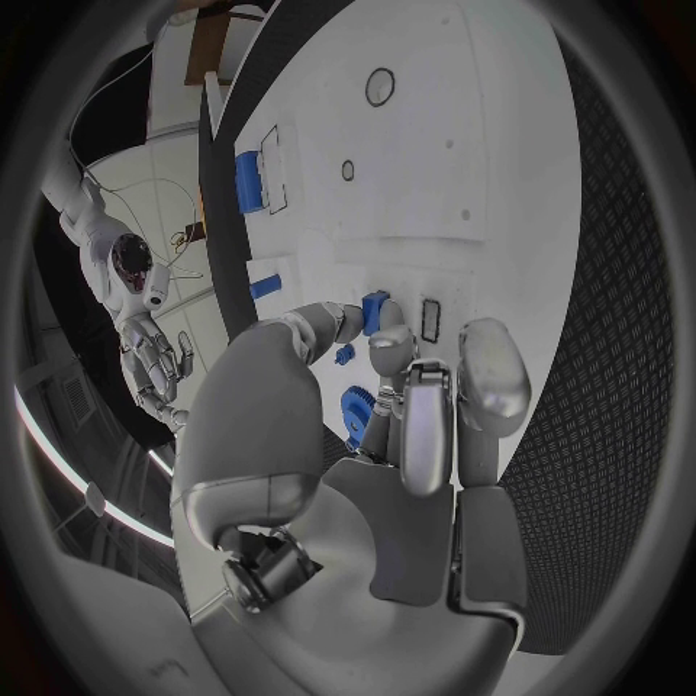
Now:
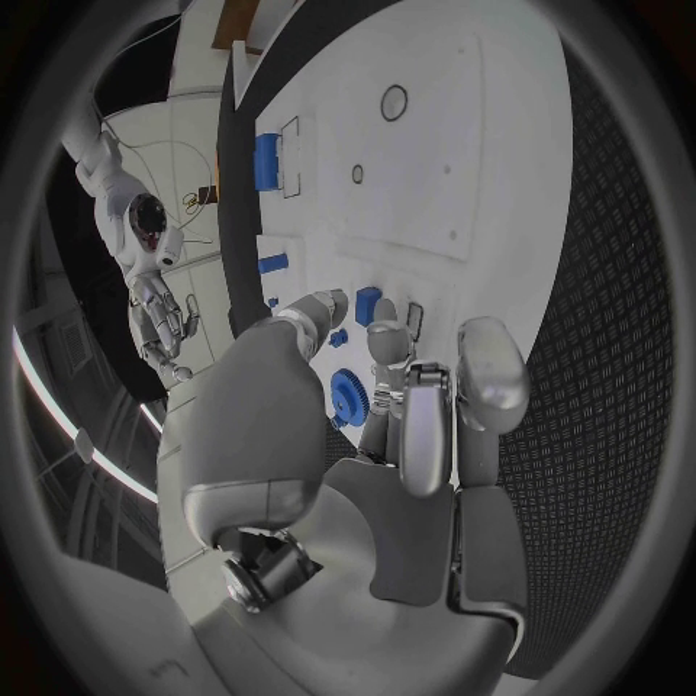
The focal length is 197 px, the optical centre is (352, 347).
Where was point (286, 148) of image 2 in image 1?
[267, 162]
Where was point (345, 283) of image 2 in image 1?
[347, 292]
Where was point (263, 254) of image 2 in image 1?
[254, 279]
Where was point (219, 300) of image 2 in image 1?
[218, 337]
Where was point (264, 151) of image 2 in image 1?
[245, 171]
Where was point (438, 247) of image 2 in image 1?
[450, 232]
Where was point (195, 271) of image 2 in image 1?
[190, 311]
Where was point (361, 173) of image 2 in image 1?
[352, 168]
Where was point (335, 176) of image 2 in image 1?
[323, 179]
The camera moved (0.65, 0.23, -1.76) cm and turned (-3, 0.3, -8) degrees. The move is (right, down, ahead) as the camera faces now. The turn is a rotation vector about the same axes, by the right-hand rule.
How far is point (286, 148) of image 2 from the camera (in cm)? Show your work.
Match in image 1: (267, 162)
Lens distortion: too large to triangulate
Depth by eye ~ 16.7 cm
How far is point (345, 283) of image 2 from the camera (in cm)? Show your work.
Match in image 1: (347, 292)
Lens distortion: too large to triangulate
Depth by eye ~ 17.7 cm
